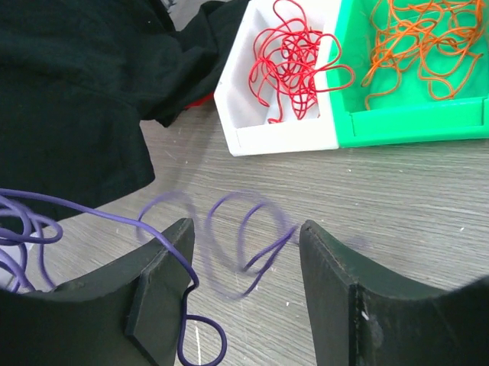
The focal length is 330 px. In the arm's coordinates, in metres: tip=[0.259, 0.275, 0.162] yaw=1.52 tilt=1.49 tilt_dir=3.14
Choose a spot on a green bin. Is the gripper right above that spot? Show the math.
Green bin: pixel (412, 122)
Where the gripper would land: (350, 302)
Offset right in the image ≈ 0.084 m
Offset up in the image ≈ 0.110 m
Image right, in the arm's axes = (cos(yaw), sin(yaw)) = (cos(1.52), sin(1.52)) = (0.051, 0.999)
Image up, in the arm's axes = (-sin(yaw), cos(yaw)) = (-0.999, 0.051)
Move = offset right * image right + offset up * image up = 0.084 * (0.051, 0.999) + 0.110 * (-0.999, 0.051) = (-0.106, 0.090) m
Target = tip + move = (0.259, 0.275) + (-0.106, 0.090) = (0.153, 0.365) m
Length of the move = sqrt((-0.106)^2 + 0.090^2) = 0.139 m
Lined up (within 0.02 m)? 0.139 >= 0.02, so no
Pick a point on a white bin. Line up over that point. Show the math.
White bin: pixel (279, 137)
Where the gripper would land: (350, 302)
Offset right in the image ≈ -0.029 m
Offset up in the image ≈ 0.151 m
Image right, in the arm's axes = (cos(yaw), sin(yaw)) = (cos(1.52), sin(1.52)) = (0.051, 0.999)
Image up, in the arm's axes = (-sin(yaw), cos(yaw)) = (-0.999, 0.051)
Move = offset right * image right + offset up * image up = -0.029 * (0.051, 0.999) + 0.151 * (-0.999, 0.051) = (-0.152, -0.021) m
Target = tip + move = (0.259, 0.275) + (-0.152, -0.021) = (0.107, 0.254) m
Length of the move = sqrt((-0.152)^2 + (-0.021)^2) = 0.153 m
Lined up before moving (within 0.02 m)? 0.153 >= 0.02, so no
